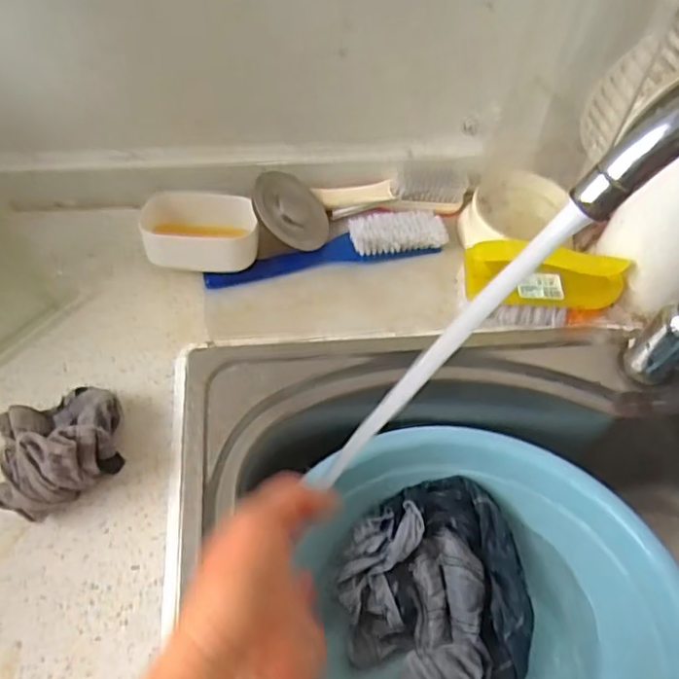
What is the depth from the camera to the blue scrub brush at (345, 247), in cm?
60.4
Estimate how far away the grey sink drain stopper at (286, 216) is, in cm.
59.5
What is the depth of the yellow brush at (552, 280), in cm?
56.5
